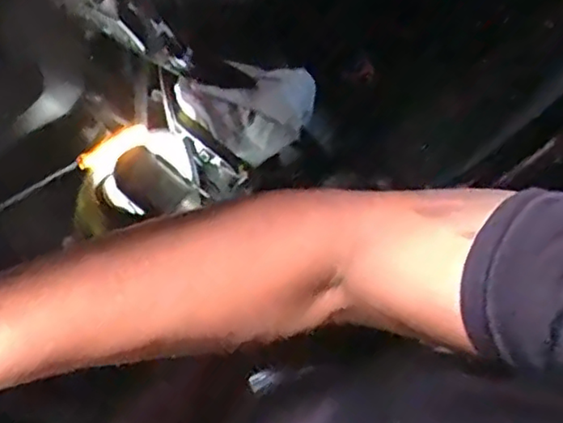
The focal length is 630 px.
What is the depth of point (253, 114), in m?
0.798
